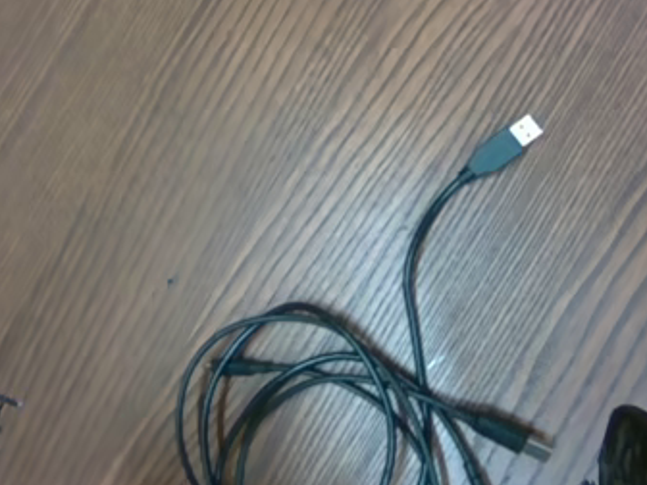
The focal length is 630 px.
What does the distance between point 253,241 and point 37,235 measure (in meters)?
0.16

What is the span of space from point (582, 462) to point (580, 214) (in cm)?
12.2

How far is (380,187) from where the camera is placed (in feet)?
1.17

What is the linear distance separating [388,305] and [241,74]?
0.562ft

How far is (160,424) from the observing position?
38.3 centimetres

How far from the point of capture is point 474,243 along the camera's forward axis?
0.34m

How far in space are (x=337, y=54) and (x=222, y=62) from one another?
0.08m

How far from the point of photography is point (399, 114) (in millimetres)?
357

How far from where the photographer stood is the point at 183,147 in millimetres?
398

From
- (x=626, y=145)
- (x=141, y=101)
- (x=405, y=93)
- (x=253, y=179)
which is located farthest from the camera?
(x=141, y=101)

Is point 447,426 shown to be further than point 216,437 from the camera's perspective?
No

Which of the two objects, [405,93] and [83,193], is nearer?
[405,93]

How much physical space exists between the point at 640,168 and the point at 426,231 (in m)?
0.11

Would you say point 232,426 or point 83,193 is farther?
point 83,193

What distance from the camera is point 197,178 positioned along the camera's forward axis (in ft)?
1.29

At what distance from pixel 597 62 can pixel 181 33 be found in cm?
25.6

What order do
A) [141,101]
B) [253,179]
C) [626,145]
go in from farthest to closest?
1. [141,101]
2. [253,179]
3. [626,145]

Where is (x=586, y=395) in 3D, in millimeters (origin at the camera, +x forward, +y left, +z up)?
(316, -129, -75)

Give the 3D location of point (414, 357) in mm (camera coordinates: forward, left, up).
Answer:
(340, -49, -61)

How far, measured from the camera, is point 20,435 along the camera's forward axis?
0.41 metres

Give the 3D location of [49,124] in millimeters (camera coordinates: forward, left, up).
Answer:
(433, 195, 84)

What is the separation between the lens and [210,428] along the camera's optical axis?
1.224 ft

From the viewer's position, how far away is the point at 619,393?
1.021 feet
